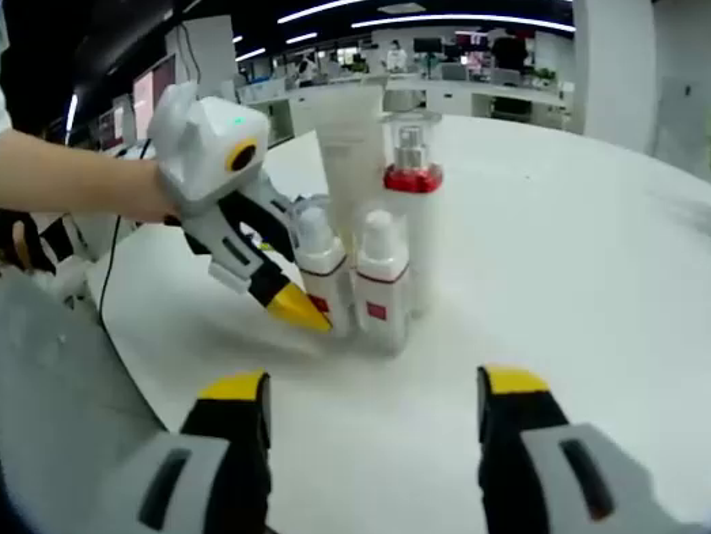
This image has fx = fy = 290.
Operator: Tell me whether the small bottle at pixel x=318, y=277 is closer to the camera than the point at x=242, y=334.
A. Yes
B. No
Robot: A.
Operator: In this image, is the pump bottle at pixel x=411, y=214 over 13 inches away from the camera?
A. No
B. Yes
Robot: A.
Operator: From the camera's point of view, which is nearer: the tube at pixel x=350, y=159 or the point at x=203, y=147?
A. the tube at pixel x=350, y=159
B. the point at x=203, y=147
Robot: B.
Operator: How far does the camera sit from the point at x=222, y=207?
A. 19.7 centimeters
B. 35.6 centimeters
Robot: A.
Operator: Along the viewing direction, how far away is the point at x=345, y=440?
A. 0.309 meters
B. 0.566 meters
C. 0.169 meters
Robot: C.
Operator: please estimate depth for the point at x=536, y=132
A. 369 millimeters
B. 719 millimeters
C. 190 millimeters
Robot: B.
